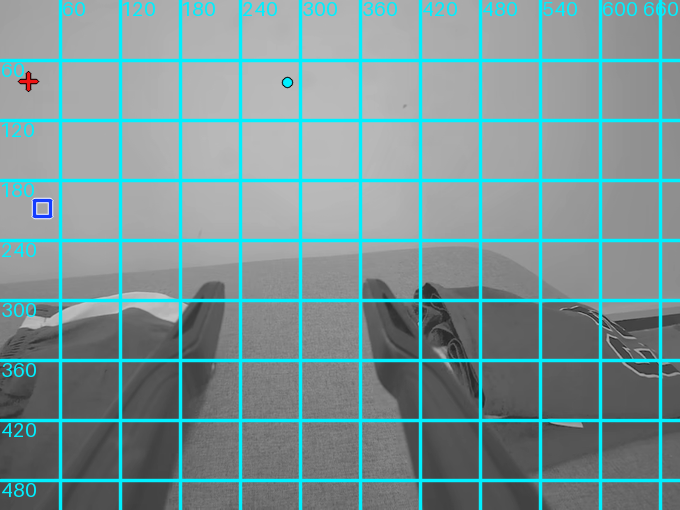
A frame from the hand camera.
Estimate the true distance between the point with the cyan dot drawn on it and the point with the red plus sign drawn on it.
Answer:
0.415 m
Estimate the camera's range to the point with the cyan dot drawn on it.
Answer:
0.574 m
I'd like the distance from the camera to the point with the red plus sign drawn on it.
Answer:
0.513 m
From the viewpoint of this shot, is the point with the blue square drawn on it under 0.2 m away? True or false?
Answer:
False
